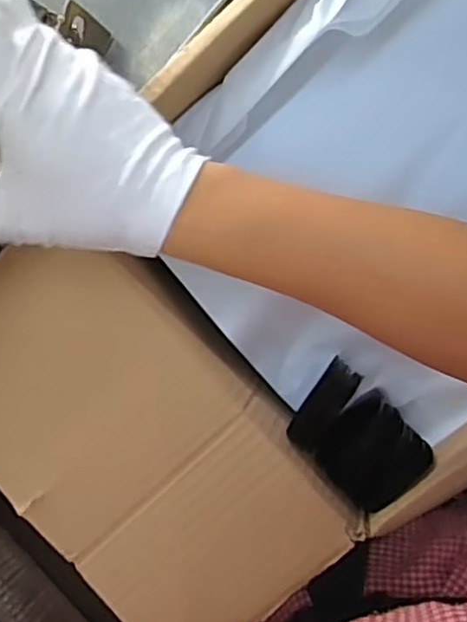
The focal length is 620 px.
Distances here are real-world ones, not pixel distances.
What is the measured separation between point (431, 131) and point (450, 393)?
0.166 m

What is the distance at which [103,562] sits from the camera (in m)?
0.385

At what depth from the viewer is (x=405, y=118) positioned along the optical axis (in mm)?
393

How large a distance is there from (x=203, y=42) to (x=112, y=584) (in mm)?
327

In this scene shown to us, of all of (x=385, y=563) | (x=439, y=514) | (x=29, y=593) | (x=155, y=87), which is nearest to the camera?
(x=155, y=87)

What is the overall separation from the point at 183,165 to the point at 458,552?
29.8 centimetres

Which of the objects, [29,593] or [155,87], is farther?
[29,593]

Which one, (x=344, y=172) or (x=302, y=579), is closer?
(x=302, y=579)

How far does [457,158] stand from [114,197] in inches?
9.03

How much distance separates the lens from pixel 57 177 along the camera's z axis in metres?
0.271

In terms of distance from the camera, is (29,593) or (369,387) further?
(29,593)

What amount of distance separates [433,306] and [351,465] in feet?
0.459

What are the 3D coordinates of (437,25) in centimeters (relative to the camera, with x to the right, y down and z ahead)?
(12.3, -17.3, 37.4)

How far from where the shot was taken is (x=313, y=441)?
14.79 inches

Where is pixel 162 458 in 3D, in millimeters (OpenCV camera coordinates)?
(-43, 89, 376)

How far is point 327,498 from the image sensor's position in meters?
0.368

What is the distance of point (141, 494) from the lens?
1.247 feet

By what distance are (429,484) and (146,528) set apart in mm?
171

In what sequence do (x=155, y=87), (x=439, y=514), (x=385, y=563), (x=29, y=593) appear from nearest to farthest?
1. (x=155, y=87)
2. (x=385, y=563)
3. (x=439, y=514)
4. (x=29, y=593)

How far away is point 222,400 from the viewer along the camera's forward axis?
367mm

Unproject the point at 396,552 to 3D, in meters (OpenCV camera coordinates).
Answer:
(0.106, 0.157, 0.405)

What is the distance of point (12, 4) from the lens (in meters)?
0.272

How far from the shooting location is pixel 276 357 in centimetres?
40.5
